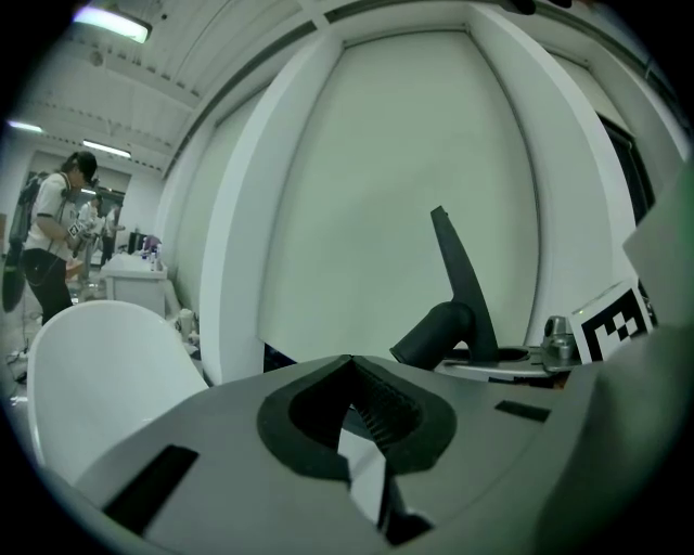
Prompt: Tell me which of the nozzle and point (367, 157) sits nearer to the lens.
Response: the nozzle

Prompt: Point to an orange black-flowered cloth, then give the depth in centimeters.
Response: orange black-flowered cloth not found

